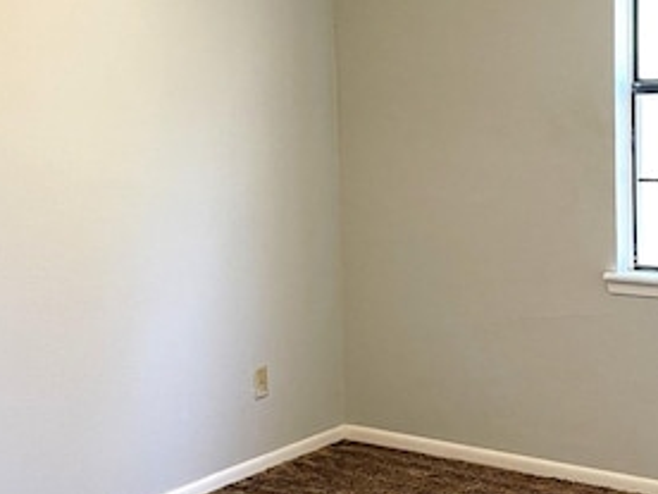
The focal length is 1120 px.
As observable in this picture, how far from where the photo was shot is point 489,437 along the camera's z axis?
433 centimetres

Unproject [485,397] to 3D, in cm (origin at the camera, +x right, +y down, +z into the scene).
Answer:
(61, 58, 431)

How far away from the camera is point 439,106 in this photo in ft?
14.1

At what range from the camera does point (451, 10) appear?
13.8 feet

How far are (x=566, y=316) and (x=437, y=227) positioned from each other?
0.63m

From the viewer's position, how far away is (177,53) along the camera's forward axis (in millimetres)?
3926

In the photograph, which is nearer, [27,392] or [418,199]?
[27,392]

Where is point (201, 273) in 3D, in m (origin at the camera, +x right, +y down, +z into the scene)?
(-0.46, 0.09, 4.09)

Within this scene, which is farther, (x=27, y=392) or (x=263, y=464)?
(x=263, y=464)

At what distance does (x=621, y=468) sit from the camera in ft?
13.1

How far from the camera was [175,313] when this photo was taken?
400 centimetres

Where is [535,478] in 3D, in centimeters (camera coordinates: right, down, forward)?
(77, 86, 415)

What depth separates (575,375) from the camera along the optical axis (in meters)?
4.05

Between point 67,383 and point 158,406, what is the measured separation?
408 mm

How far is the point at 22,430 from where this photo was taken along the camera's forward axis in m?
3.54

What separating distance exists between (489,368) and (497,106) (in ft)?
3.30

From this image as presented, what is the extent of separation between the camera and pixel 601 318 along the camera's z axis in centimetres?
396

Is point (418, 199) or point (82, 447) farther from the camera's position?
point (418, 199)

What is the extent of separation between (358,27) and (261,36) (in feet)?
1.51

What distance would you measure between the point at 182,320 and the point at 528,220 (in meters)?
1.31

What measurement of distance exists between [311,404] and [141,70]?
5.17 ft
